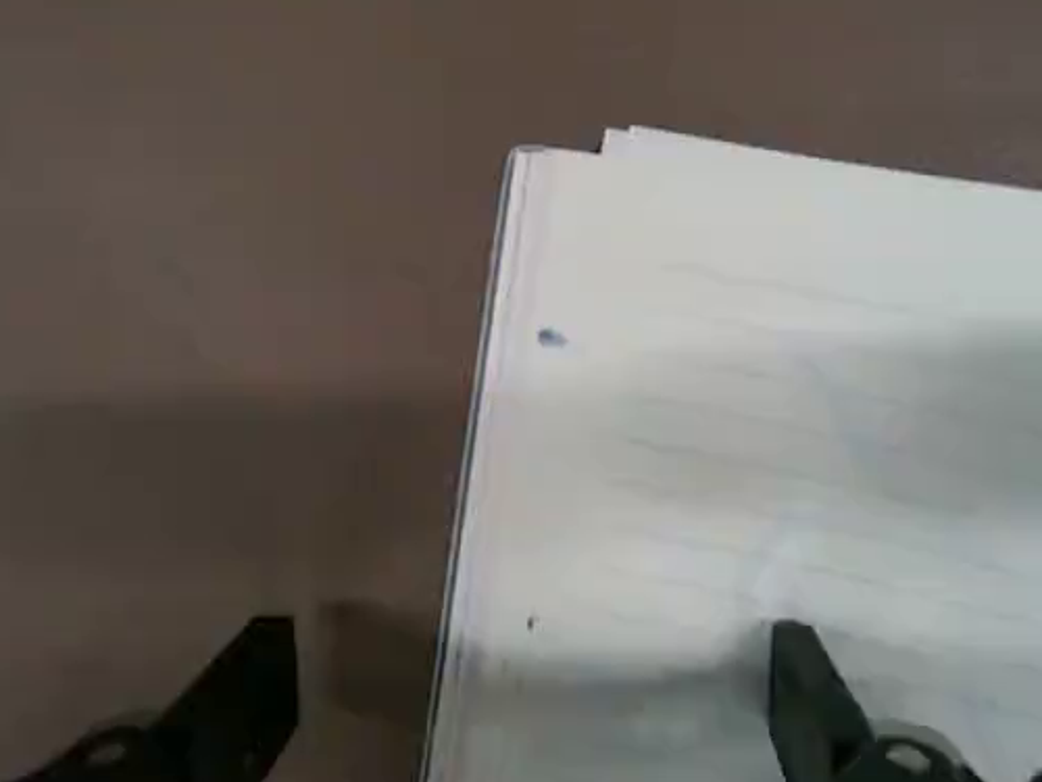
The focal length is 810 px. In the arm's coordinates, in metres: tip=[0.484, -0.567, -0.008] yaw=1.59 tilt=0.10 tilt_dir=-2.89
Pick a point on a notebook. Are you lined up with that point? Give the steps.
Notebook: at (918, 416)
Where the gripper would land: (538, 632)
Error right in the picture ≈ 0.067 m
Error up in the picture ≈ 0.043 m
Picture right, in the arm's axes = (cos(yaw), sin(yaw)) = (cos(1.59), sin(1.59)) = (-0.019, 1.000)
Picture up, in the arm's axes = (-sin(yaw), cos(yaw)) = (-1.000, -0.019)
Move = error right × picture right + error up × picture up = 0.067 × (-0.019, 1.000) + 0.043 × (-1.000, -0.019) = (-0.044, 0.066) m
New position = tip + move = (0.484, -0.567) + (-0.044, 0.066) = (0.440, -0.501) m
Length of the move = √((-0.044)² + 0.066²) = 0.079 m
Lined up (within 0.02 m)? 0.079 ≥ 0.02, so no
